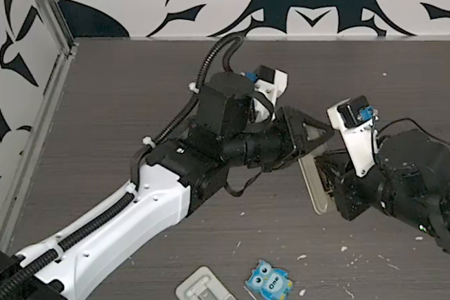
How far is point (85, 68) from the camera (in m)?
1.215
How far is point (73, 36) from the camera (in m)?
1.275
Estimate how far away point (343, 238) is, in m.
0.918
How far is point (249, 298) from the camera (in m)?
0.856
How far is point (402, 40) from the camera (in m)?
1.268
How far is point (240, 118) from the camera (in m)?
0.641
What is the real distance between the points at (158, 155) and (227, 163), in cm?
8.3
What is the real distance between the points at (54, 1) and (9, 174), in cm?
39.5
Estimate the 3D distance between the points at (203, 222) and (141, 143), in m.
0.356
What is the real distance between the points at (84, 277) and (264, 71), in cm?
38.0
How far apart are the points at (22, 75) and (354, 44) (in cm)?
74.1
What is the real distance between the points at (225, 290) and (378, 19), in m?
0.705
